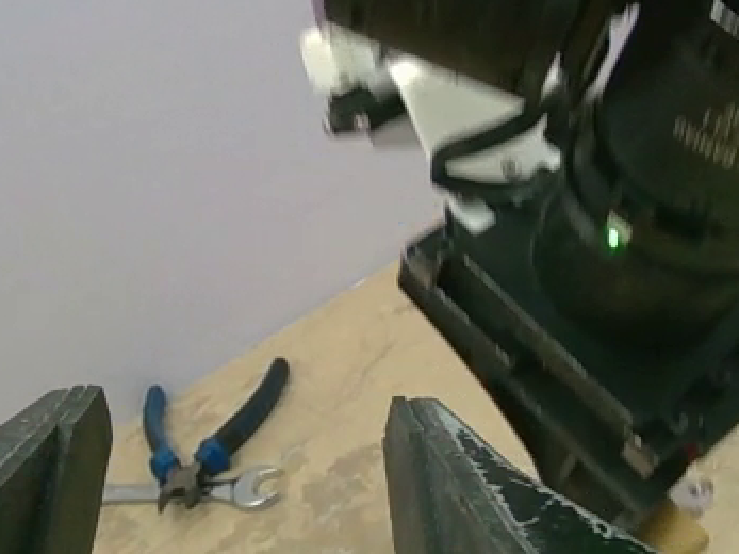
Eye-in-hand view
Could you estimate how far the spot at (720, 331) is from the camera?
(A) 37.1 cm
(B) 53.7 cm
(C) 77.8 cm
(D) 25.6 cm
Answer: D
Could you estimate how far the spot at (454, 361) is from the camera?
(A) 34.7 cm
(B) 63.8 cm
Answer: B
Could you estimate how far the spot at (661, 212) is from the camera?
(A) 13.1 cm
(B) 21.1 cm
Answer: B
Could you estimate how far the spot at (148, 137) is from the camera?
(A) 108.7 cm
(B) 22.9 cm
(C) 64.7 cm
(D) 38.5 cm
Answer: C
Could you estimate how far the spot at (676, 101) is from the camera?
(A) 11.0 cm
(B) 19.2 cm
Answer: B
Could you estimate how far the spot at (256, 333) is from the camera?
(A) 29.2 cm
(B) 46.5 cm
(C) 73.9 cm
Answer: C
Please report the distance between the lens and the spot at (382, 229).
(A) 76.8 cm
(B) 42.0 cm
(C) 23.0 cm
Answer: A
